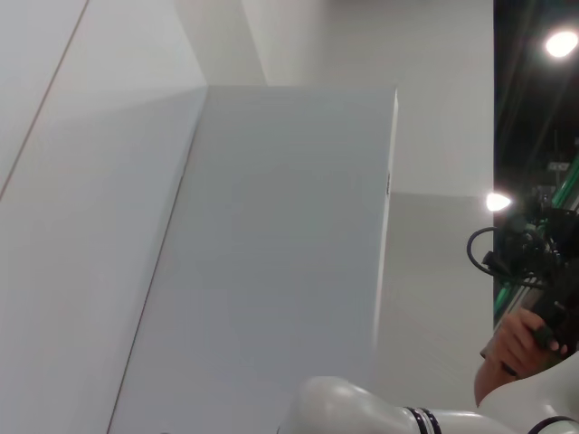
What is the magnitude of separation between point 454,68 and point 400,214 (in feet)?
2.389

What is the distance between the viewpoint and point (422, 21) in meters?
2.459

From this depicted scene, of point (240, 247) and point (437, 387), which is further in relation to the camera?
point (437, 387)

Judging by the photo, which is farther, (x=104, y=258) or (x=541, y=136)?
(x=541, y=136)

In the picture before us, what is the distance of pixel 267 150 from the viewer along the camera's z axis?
3.363 ft

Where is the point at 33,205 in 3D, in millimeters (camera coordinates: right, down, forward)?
(-287, -16, 638)

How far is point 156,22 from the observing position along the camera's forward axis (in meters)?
0.916

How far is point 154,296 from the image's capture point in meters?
0.895

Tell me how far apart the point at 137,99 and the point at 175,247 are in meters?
0.250

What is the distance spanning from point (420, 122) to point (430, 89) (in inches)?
6.70

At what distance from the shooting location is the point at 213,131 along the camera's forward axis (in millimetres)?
1065

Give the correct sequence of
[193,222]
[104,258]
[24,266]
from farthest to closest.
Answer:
1. [193,222]
2. [104,258]
3. [24,266]

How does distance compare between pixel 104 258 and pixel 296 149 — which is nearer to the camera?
pixel 104 258

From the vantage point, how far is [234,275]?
89.8cm

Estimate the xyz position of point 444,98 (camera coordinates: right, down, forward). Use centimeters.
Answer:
(64.9, -49.0, 223.4)

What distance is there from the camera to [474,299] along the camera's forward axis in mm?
1827

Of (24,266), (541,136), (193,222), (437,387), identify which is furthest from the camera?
(541,136)

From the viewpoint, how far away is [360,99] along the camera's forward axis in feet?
3.481

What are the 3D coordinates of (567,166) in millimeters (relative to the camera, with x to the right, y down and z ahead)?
(2222, -412, 4354)

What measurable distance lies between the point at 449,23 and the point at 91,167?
2.097 m

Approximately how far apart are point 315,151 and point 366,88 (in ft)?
0.589

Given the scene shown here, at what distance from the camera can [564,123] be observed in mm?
4081

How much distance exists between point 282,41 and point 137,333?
1.265 meters
